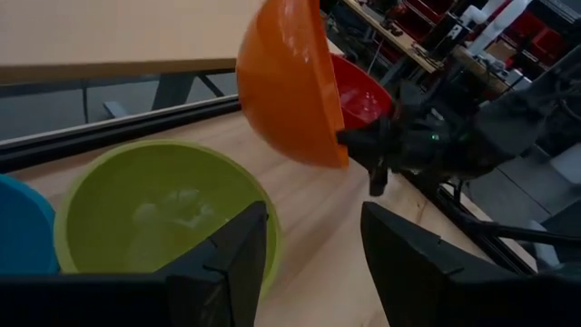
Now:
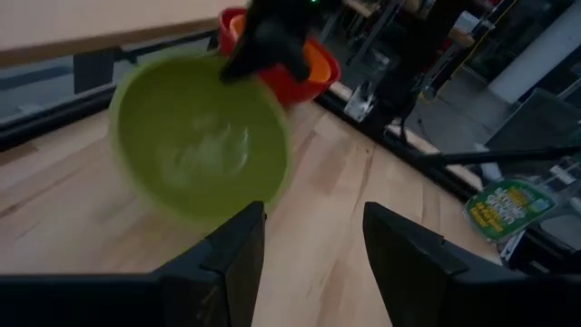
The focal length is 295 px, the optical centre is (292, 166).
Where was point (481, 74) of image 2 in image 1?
[543, 147]
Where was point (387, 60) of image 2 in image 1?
[441, 117]
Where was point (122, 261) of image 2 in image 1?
hidden
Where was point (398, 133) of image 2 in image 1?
[451, 193]
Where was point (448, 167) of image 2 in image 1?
[499, 239]
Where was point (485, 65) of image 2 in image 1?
[549, 138]
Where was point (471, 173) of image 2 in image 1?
[524, 251]
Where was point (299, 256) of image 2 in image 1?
[340, 294]
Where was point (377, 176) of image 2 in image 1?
hidden
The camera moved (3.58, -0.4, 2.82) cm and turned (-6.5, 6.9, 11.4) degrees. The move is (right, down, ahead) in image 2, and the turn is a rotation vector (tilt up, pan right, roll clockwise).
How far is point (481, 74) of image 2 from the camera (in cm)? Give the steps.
Match in image 1: (543, 147)
Lens distortion: small
Without the rotation = (543, 147) rotated by (6.5, -6.9, -11.4) degrees = (481, 73)
Disparity in y = 73 - 74 = -1 px, too small to triangulate
Depth by eye ~ 512.3 cm
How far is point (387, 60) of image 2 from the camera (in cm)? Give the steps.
Match in image 1: (441, 117)
Lens distortion: small
Without the rotation = (441, 117) rotated by (6.5, -6.9, -11.4) degrees = (387, 61)
Disparity in y = 61 - 60 = 1 px, too small to triangulate
Depth by eye ~ 327.6 cm
